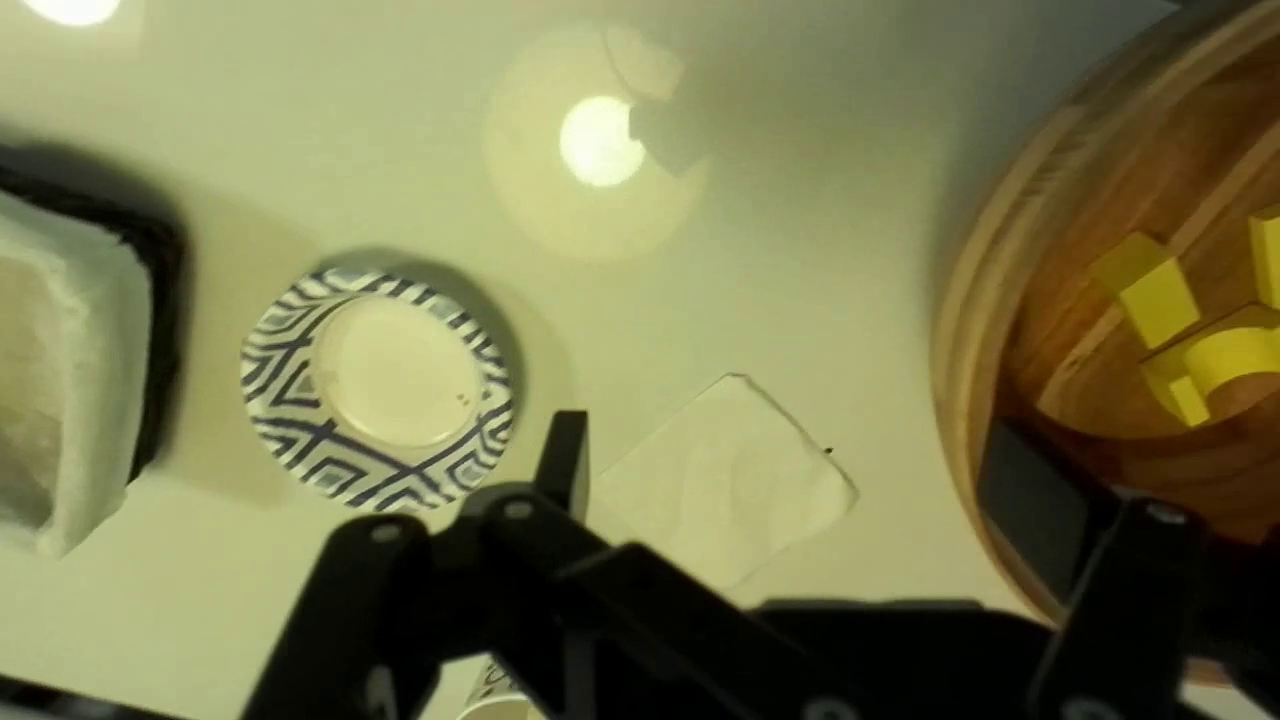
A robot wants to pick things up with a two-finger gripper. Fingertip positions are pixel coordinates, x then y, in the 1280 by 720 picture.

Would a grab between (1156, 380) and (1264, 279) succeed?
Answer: No

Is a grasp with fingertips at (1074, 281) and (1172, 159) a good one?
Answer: No

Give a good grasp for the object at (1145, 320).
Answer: [[1097, 320], [1189, 255]]

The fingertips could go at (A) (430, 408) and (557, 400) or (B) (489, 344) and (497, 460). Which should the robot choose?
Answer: A

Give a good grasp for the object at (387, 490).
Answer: [[368, 406], [377, 507]]

